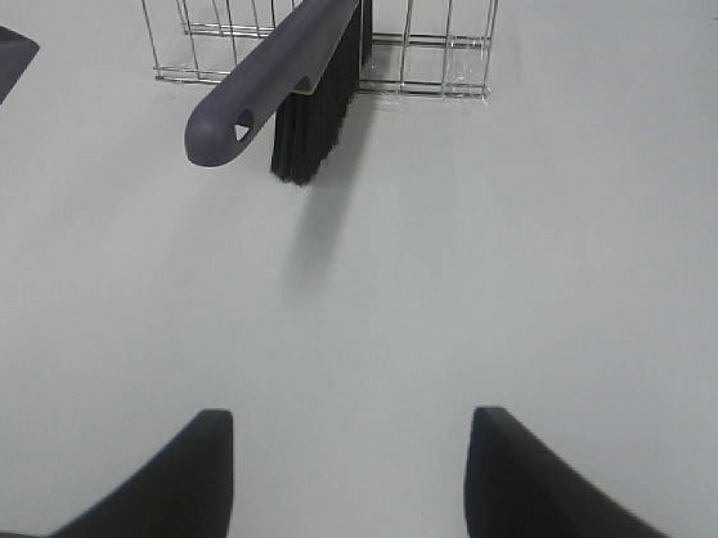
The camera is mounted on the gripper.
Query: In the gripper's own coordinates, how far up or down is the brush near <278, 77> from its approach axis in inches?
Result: 2.0 up
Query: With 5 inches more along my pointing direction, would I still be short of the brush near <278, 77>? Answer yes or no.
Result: yes
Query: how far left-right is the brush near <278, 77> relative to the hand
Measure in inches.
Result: 1.4 to the left
